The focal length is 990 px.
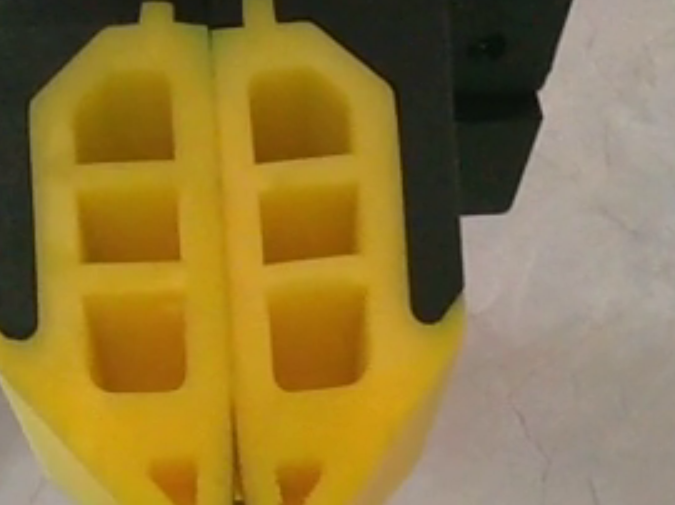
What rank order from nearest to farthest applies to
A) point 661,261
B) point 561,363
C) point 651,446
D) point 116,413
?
1. point 116,413
2. point 651,446
3. point 561,363
4. point 661,261

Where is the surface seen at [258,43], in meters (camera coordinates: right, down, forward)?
(-0.009, -0.022, 0.108)

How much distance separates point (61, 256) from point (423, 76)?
0.04 meters

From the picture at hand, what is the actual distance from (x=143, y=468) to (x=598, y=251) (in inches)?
15.20

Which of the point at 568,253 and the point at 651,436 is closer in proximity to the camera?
the point at 651,436

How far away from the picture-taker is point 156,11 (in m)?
0.11

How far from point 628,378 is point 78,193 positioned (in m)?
0.34

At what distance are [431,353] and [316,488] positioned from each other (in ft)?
0.06

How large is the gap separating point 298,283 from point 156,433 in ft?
0.07

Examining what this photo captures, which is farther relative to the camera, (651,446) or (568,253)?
(568,253)

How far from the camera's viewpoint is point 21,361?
0.10 meters

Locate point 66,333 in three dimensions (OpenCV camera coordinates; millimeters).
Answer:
(-27, 8, 97)

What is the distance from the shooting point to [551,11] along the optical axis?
0.484 feet

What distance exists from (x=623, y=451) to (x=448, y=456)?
0.07 metres

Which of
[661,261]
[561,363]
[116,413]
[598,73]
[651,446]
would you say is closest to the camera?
[116,413]

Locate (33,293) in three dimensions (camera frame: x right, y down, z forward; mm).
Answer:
(-31, 4, 98)

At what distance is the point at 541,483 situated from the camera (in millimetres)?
364

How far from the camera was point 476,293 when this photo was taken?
0.44m

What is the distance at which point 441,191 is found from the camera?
0.348 feet

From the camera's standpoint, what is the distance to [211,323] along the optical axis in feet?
0.33

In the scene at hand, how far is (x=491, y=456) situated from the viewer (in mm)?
374

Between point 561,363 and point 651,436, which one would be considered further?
point 561,363

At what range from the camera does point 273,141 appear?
0.11 metres
